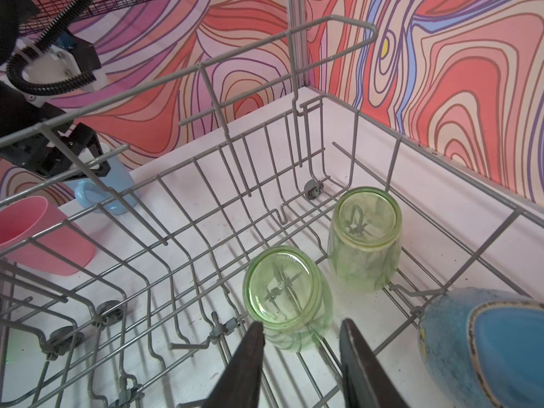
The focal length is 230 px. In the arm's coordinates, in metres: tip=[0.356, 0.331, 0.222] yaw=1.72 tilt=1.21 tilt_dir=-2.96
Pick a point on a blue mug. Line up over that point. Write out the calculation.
Blue mug: at (511, 346)
Where the gripper would land: (312, 390)
Error right in the image ≈ 0.102 m
Error up in the image ≈ -0.001 m
Image right, in the arm's axes = (cos(yaw), sin(yaw)) = (cos(1.72), sin(1.72)) = (-0.149, 0.989)
Image up, in the arm's axes = (-sin(yaw), cos(yaw)) = (-0.989, -0.149)
Move = error right · image right + error up · image up = 0.102 · (-0.149, 0.989) + (-0.001) · (-0.989, -0.149) = (-0.014, 0.101) m
Goal = tip + move = (0.356, 0.331) + (-0.014, 0.101) = (0.342, 0.432) m
Length of the move = √((-0.014)² + 0.101²) = 0.102 m
Lined up already (within 0.02 m)? 0.102 ≥ 0.02, so no
